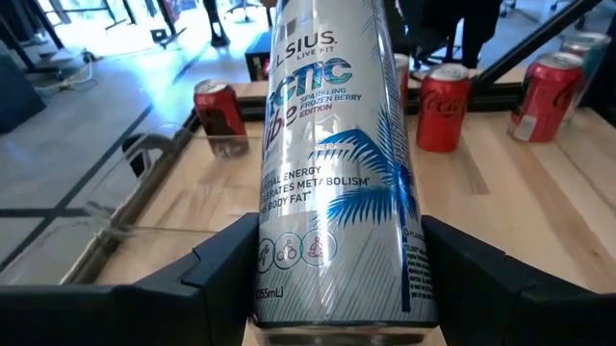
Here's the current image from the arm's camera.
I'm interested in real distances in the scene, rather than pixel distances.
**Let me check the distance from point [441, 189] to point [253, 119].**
379mm

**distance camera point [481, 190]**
420mm

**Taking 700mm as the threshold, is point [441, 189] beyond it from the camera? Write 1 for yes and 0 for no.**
0

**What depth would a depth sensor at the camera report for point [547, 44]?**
516mm

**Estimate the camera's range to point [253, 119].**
627mm

